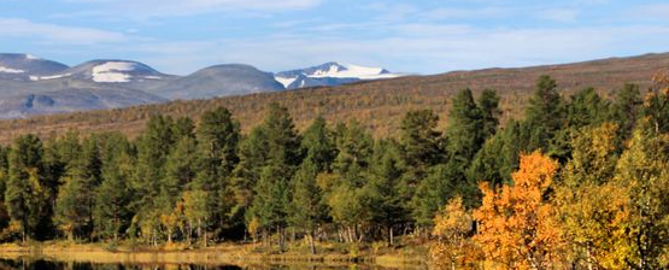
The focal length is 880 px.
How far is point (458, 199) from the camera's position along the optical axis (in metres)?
64.9

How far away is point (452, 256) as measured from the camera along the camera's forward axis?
1921 inches

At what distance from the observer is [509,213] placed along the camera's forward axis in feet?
163

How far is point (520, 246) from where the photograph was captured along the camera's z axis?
48.2m

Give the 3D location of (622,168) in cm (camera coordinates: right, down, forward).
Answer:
(1360, 162, 4396)

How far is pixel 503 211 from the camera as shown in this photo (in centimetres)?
4911

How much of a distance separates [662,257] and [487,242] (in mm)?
9368

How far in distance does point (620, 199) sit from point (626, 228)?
151 cm

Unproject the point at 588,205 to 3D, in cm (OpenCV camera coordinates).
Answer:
(1159, 328, 4220)

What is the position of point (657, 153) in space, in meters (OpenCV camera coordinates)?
(17.09, 1.04, 49.53)

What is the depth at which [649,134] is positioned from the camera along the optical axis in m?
50.1

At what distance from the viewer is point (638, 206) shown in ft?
139

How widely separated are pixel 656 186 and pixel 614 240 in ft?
10.2

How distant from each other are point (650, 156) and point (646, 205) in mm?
3717

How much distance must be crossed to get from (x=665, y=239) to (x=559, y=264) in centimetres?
974

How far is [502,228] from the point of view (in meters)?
48.2

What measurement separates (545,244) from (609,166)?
6187 mm

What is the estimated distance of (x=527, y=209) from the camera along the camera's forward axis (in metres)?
48.3
